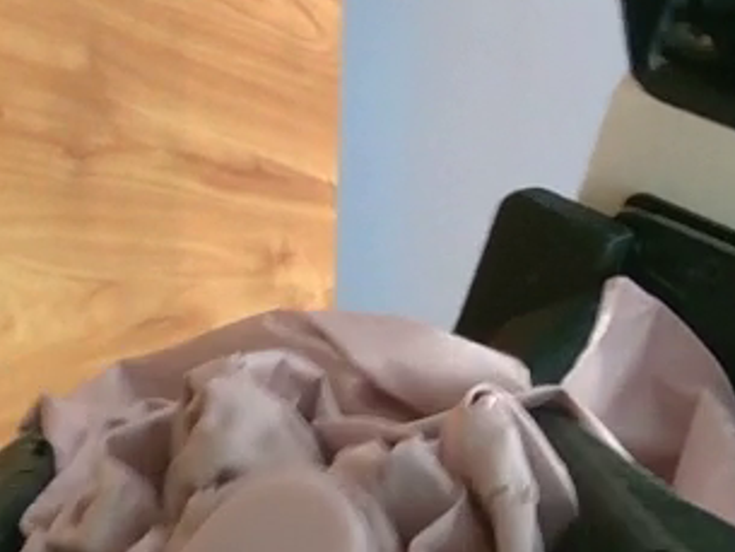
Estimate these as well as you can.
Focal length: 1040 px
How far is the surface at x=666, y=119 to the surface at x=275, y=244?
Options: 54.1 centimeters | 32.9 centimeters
54.1 centimeters
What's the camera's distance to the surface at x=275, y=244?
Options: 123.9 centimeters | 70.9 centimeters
70.9 centimeters
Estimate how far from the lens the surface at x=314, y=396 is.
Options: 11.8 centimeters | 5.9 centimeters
11.8 centimeters
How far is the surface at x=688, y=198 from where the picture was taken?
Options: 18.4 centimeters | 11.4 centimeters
18.4 centimeters
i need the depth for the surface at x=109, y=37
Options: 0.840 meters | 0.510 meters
0.510 meters
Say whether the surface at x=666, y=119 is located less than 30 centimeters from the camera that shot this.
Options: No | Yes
Yes
